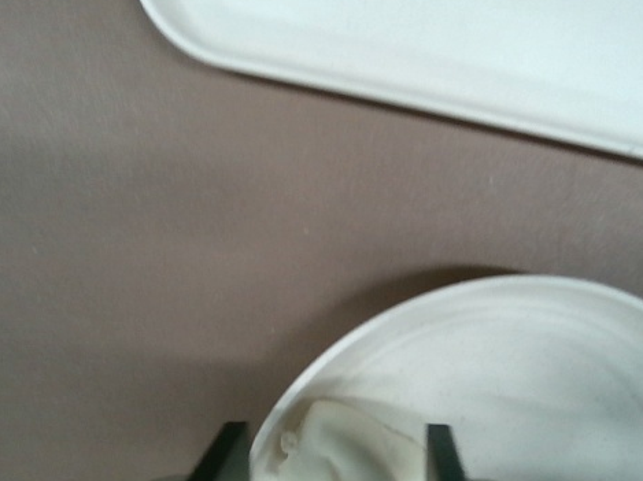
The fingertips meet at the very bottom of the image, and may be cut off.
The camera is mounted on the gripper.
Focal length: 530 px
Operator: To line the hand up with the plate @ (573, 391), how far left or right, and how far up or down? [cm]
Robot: 8.2 centimetres to the right / 1.8 centimetres up.
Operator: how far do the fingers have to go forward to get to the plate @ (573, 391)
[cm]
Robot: 2.3 centimetres.
